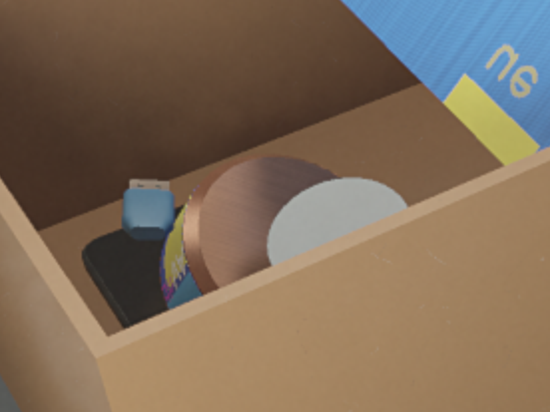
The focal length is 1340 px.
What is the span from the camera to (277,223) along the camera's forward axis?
0.467 metres

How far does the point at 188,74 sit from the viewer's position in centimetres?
59.6

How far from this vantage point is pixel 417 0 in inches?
18.36

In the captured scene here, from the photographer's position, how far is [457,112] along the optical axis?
0.443 metres

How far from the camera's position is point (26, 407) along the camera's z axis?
49.9 cm

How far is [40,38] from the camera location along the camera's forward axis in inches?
21.84
